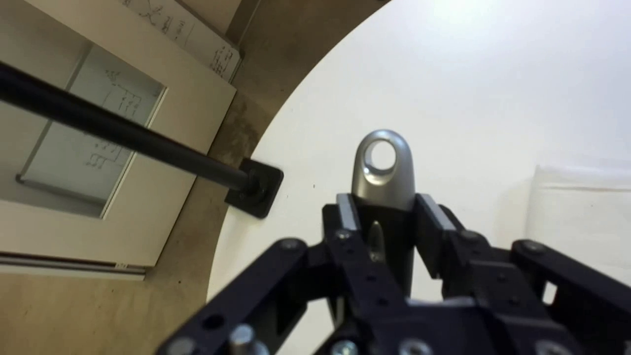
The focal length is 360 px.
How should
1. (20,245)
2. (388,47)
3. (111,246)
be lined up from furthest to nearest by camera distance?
(111,246) → (20,245) → (388,47)

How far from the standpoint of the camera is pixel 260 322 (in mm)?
92

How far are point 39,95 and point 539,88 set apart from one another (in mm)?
472

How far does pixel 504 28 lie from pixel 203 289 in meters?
1.41

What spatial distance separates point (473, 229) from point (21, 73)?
430mm

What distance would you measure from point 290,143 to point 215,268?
0.21 meters

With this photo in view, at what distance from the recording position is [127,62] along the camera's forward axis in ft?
4.29

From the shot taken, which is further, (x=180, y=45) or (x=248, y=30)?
(x=248, y=30)

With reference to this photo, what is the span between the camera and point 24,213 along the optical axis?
1.18m

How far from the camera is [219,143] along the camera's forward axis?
1705 millimetres

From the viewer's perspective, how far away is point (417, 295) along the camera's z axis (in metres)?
0.38

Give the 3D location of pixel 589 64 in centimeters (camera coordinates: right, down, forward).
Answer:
(27.7, -11.4, 36.5)

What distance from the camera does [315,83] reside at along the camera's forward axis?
53.5 centimetres

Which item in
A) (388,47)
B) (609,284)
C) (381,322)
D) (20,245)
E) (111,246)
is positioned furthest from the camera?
(111,246)

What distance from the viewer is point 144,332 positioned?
5.187ft

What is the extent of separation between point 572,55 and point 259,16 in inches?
67.48

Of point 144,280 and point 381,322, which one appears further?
point 144,280

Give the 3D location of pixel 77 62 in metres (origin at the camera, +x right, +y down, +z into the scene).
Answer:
(-0.855, -0.416, 1.306)

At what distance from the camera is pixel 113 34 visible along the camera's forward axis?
124.5 centimetres

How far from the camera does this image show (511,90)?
0.39 metres

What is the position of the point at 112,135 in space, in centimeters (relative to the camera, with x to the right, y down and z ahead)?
(-19.5, -4.1, 35.1)

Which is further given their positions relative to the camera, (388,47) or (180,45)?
(180,45)

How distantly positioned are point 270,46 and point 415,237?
1715 mm
